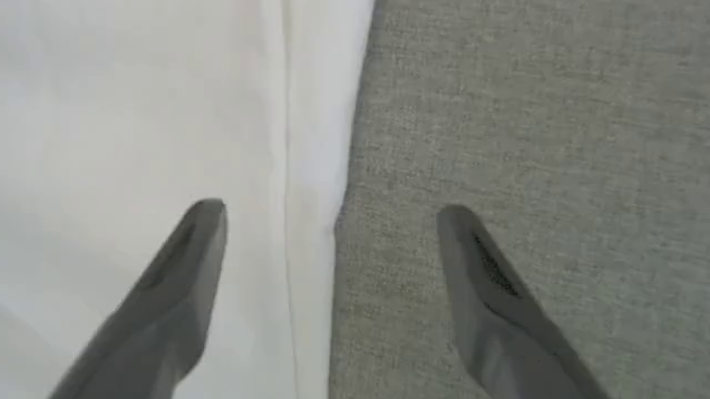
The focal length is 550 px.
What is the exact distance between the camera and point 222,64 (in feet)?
0.45

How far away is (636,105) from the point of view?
117 millimetres

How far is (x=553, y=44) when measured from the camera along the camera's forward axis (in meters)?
0.12

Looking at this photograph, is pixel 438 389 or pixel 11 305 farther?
pixel 11 305

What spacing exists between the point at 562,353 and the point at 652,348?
5.1 cm

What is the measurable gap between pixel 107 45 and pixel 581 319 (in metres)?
0.14

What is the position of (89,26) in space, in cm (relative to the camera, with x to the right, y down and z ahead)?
(-7.4, -4.8, 14.5)

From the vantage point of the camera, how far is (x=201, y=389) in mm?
144

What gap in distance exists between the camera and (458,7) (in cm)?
12.5

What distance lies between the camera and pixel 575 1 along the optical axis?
0.12 m

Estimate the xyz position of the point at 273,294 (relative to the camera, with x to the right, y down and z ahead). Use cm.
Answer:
(-2.0, 2.4, 13.6)

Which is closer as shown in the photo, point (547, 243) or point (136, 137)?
point (547, 243)

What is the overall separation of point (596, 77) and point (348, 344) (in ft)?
0.27

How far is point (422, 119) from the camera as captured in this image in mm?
127

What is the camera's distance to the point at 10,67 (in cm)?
15.8

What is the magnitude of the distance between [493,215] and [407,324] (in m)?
0.03

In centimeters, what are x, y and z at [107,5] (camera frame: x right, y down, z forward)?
(-6.8, -5.3, 14.2)

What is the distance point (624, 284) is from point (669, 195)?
2.0cm

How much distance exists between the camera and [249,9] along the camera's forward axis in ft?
0.43

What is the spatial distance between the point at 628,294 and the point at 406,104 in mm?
61
